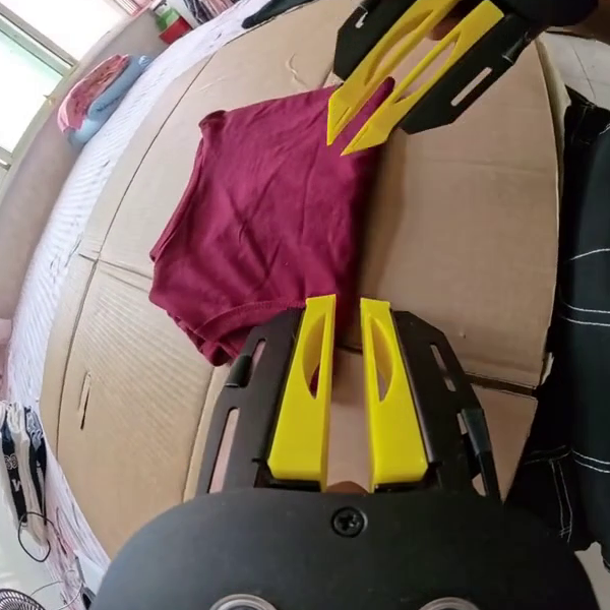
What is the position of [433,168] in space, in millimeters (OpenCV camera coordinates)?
(124, -136, 245)

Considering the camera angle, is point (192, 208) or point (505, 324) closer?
point (505, 324)

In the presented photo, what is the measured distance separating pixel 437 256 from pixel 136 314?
460 mm

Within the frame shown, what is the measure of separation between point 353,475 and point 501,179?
0.294 m

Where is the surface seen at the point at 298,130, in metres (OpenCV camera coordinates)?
(-0.013, -0.209, 0.309)

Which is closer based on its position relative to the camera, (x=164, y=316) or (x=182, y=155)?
(x=164, y=316)

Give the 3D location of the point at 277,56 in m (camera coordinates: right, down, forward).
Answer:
(-0.076, -0.521, 0.472)

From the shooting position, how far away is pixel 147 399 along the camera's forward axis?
1.225 ft

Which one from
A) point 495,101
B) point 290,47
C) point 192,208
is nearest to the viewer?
point 495,101

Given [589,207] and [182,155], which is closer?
[589,207]

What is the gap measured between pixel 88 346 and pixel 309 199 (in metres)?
0.608

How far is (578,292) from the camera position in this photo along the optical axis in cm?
15.7

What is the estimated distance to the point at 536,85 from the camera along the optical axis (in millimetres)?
199

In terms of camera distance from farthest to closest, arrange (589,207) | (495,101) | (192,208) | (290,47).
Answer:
(290,47)
(192,208)
(495,101)
(589,207)

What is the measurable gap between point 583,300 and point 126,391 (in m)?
0.587

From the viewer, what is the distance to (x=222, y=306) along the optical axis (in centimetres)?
29.0

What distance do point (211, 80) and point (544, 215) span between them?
0.834 m

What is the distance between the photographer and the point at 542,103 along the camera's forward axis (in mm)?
194

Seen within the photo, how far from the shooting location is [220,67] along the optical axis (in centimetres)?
63.9

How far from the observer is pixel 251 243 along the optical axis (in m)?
0.296

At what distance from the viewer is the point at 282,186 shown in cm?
29.4

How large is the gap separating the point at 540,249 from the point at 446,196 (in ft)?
0.320

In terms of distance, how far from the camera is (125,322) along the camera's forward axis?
0.465 m
